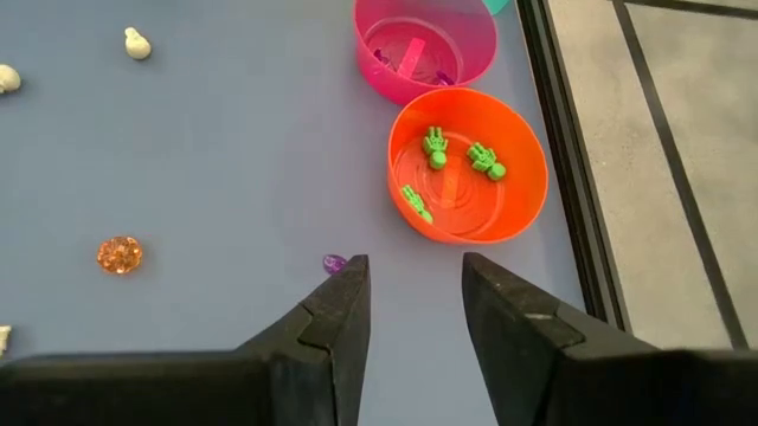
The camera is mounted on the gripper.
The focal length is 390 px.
A grasp on the orange bowl seen at x=482, y=211 requires a jaw opening of about 11.5 cm.
The segment joining the pink bowl seen at x=428, y=39 and the orange bowl seen at x=482, y=211 has a length of 16.6 cm.
